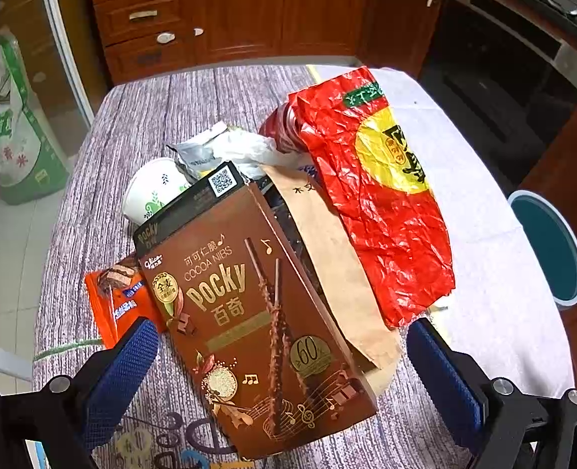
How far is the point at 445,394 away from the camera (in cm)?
7.5

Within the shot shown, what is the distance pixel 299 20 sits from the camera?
3.941ft

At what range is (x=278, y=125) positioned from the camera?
0.29m

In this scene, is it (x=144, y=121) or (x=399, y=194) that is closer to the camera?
(x=399, y=194)

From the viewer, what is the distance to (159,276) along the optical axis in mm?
206

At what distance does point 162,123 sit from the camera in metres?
0.39

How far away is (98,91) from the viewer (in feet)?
3.46

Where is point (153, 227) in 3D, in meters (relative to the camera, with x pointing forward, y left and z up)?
(0.212, 0.099, 0.005)

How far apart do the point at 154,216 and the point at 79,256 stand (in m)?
0.14

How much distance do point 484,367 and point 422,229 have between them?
160 mm

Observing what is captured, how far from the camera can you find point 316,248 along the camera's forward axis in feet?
0.75

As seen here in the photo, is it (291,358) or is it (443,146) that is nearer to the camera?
(291,358)

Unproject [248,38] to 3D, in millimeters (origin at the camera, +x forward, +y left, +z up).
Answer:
(1227, 182, 925)

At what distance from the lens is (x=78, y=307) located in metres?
0.24

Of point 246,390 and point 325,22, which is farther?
point 325,22

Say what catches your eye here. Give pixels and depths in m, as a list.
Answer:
- Pocky box [255, 312]: 0.187 m

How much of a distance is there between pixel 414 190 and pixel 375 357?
0.13 metres

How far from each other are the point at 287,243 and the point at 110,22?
1387 millimetres
